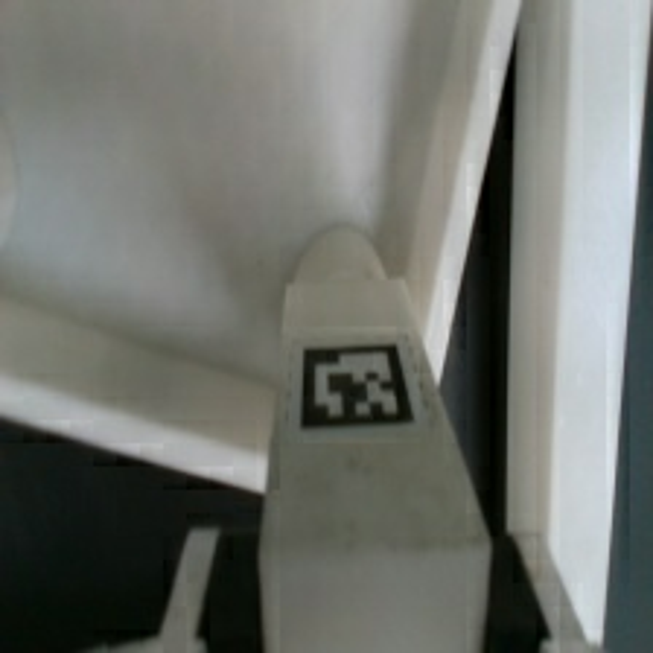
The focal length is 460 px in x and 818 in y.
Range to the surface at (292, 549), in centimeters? 6.2 cm
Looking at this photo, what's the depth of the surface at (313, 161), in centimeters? 14.2 cm
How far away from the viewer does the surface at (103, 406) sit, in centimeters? 14.0 cm
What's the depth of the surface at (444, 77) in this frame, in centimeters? 13.9 cm
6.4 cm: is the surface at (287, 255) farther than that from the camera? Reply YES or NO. YES
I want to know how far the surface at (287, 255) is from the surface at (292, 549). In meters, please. 0.090 m
